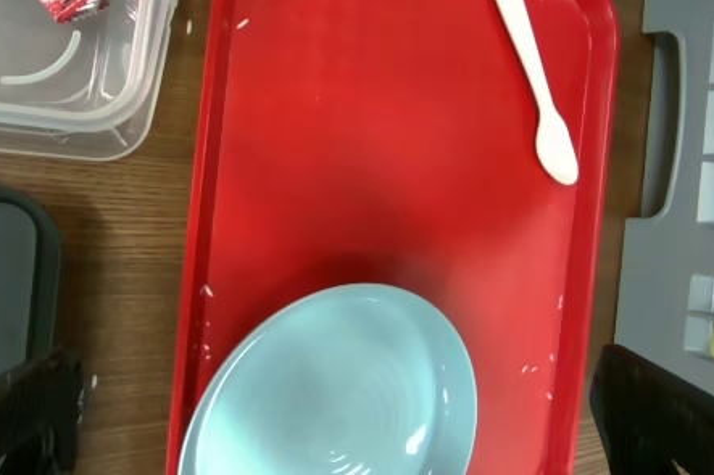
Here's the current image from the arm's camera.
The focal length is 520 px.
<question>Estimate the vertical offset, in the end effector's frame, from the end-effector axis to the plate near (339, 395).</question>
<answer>down 6.6 inches</answer>
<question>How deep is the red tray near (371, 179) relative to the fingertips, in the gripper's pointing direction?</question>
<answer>approx. 8.2 inches</answer>
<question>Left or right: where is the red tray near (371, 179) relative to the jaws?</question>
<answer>right</answer>
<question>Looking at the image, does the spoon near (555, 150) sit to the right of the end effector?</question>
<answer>yes</answer>
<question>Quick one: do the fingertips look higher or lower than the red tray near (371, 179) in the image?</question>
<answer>lower</answer>
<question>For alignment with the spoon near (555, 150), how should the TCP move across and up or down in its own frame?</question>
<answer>right 6.0 inches, then down 2.6 inches</answer>
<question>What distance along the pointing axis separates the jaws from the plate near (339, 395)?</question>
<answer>approx. 5.8 inches</answer>
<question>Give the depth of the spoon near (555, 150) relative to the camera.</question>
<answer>approx. 14.6 inches</answer>
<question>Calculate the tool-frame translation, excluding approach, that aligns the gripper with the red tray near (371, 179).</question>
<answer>right 0.7 inches, then down 2.3 inches</answer>
